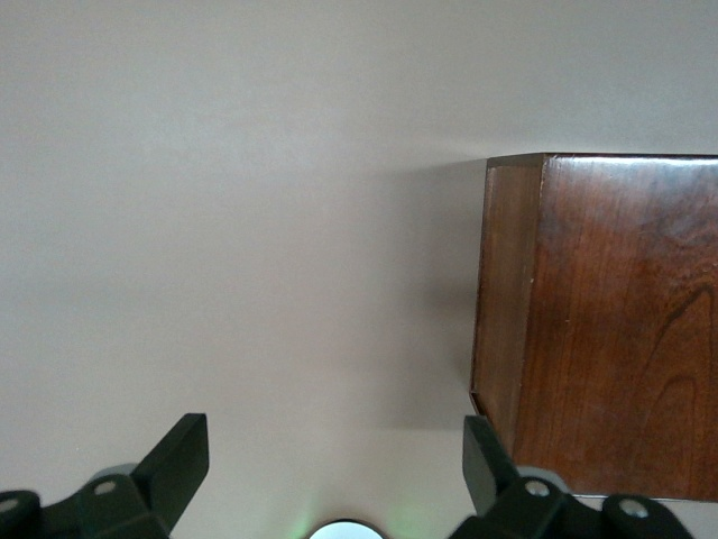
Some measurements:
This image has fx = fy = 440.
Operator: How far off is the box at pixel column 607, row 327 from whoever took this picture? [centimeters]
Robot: About 41 centimeters.
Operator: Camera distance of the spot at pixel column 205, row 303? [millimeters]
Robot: Maybe 646 millimeters.
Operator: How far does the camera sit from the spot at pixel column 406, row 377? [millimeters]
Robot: Roughly 658 millimeters.
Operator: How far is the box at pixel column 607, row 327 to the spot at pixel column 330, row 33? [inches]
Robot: ~19 inches
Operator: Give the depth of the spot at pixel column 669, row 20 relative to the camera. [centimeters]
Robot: I'd estimate 53 centimeters.
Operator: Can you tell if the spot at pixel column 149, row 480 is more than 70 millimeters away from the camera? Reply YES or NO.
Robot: YES
